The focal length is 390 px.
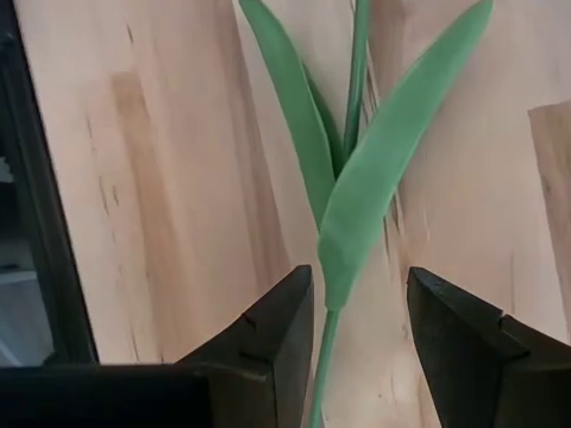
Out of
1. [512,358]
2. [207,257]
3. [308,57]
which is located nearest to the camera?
[512,358]

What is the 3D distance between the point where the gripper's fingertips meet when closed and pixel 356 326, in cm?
4.2

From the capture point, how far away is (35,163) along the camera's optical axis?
0.611 ft

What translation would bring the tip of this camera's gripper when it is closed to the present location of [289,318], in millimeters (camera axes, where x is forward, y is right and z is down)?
(-34, -22, 1)

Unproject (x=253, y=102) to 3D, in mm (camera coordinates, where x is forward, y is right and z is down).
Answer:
(148, -11, -42)

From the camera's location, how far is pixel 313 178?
133 millimetres

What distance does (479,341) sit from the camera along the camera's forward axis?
0.061 m

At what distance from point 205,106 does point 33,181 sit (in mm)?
92

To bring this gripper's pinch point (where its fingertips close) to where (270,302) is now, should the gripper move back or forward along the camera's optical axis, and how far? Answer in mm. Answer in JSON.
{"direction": "back", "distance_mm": 26}

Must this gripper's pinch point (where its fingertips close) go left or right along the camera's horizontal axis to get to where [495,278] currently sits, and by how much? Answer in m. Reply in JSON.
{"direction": "right", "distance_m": 0.048}

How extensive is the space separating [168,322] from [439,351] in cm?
12.5

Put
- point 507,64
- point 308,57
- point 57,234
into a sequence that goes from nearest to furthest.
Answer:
point 507,64 → point 308,57 → point 57,234

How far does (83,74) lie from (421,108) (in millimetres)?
143

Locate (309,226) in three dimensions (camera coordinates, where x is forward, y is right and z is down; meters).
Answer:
(0.145, 0.010, 0.005)

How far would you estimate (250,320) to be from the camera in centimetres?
7.3

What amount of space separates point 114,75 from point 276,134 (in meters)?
0.076

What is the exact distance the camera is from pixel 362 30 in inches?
5.10

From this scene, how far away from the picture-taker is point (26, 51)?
183 mm

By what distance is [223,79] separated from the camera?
152mm

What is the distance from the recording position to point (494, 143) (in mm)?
120

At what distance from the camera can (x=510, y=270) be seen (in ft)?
0.399

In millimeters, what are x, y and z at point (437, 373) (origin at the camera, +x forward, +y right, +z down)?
(80, 33, 35)

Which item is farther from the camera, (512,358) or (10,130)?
(10,130)

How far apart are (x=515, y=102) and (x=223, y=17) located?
0.362 feet

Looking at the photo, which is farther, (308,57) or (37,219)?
(37,219)

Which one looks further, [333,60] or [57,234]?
[57,234]
